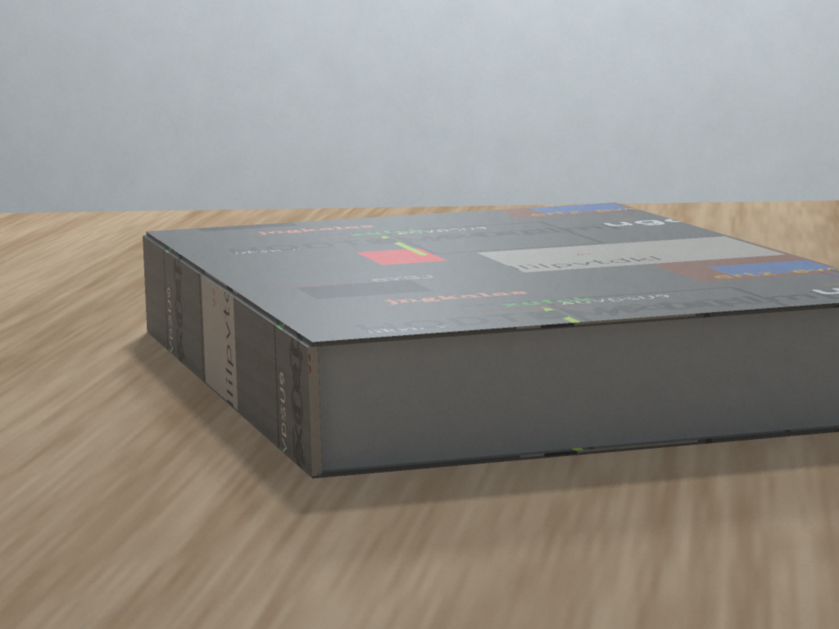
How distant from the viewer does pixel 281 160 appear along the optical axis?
3.15 m

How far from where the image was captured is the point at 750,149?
119.49 inches

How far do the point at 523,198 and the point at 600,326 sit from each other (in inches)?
101.87

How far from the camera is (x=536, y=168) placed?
3.09 metres

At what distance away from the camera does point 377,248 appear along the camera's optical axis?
637 mm

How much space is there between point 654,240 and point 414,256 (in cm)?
6.2

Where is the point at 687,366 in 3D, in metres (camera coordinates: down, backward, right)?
(0.011, -0.524, 0.054)

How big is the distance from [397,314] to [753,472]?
0.271 feet

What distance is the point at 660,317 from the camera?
0.52m

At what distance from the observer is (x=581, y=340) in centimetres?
51.7

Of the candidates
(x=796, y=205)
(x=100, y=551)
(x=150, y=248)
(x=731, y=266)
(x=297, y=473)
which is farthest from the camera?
(x=796, y=205)

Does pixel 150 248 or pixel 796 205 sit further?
pixel 796 205

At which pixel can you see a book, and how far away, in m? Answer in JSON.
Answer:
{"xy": [496, 334], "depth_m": 0.512}

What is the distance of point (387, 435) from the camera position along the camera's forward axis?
50.9 centimetres

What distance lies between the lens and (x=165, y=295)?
65.6 centimetres

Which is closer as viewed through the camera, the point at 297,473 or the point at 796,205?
the point at 297,473

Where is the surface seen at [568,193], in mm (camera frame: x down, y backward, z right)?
(-145, -3088, 178)

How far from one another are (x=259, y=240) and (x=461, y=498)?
0.19m
